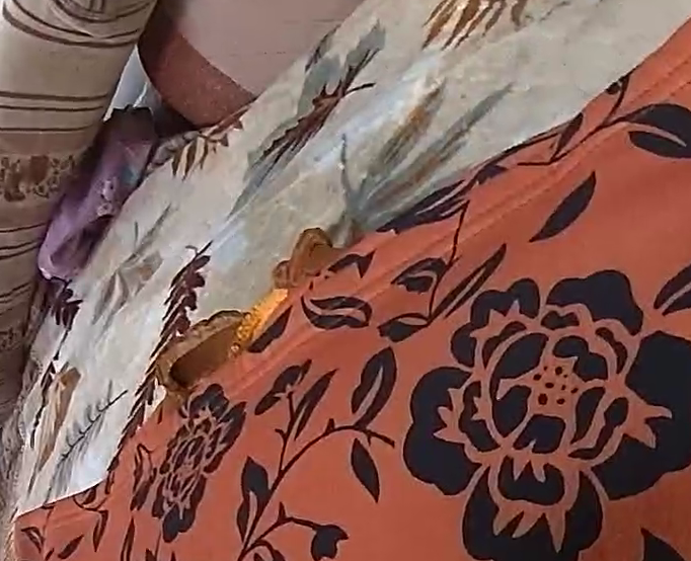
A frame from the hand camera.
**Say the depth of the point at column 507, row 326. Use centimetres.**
approximately 15.3 centimetres

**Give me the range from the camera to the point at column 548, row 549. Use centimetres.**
approximately 10.9 centimetres

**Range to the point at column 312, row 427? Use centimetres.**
approximately 19.0 centimetres

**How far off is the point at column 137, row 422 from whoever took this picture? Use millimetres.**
approximately 411 millimetres

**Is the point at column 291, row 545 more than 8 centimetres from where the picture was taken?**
yes

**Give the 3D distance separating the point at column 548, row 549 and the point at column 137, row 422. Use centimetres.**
approximately 35.7 centimetres

